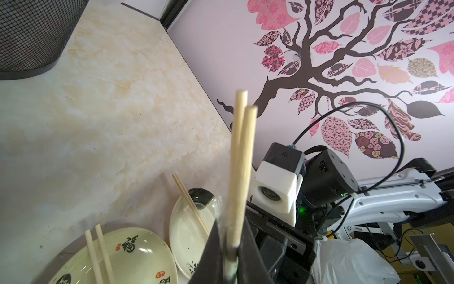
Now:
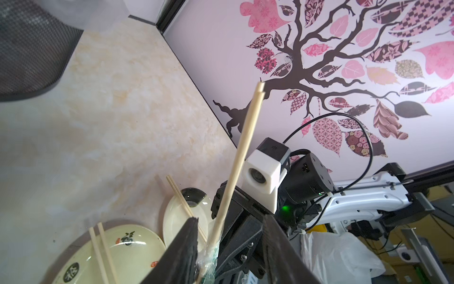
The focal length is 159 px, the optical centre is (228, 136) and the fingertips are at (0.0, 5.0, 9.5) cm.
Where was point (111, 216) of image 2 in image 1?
[110, 218]
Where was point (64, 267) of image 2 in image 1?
[53, 279]
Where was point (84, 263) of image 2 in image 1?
[77, 275]
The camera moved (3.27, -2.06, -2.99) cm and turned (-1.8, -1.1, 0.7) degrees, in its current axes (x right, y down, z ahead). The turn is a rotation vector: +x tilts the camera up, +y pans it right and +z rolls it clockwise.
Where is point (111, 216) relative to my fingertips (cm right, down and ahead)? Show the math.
Match in image 1: (110, 218)
Lens distortion: small
Corrected for the turn = (110, 218) rotated by (1.8, 1.1, -0.7) degrees = (117, 212)
Shift in x = 117 - 111 = 6 px, too small to triangulate
Depth by eye ~ 26.1 cm
Right of the camera ~ -19.4 cm
Down from the camera ~ 12.4 cm
From the fingertips = (right, down, depth) - fingertips = (-19.4, 12.4, 26.1) - (0.0, 5.0, 9.5) = (-19.4, 7.4, 16.6) cm
Between the fingers? no
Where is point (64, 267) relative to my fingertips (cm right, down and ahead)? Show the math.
Match in image 1: (53, 279)
Lens distortion: small
Corrected for the turn = (53, 279) rotated by (1.8, 1.1, -0.7) degrees = (66, 269)
Shift in x = 66 - 64 = 2 px, too small to triangulate
Depth by eye ~ 19.0 cm
Right of the camera ~ -19.7 cm
Down from the camera ~ 14.7 cm
From the fingertips = (right, down, depth) - fingertips = (-19.7, 14.7, 19.0) - (0.0, 5.0, 9.5) = (-19.7, 9.7, 9.5) cm
Between the fingers? no
